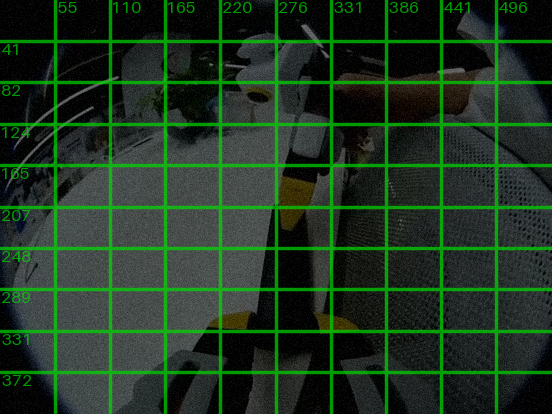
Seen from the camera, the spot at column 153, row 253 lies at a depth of 16.6 cm.
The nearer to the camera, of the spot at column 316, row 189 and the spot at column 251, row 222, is the spot at column 251, row 222.
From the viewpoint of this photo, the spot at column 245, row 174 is 29.5 cm away.
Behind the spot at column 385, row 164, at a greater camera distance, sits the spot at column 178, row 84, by 22.4 cm.
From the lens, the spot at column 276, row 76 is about 12.0 cm away.
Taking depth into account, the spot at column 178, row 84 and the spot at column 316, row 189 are 59.5 cm apart.
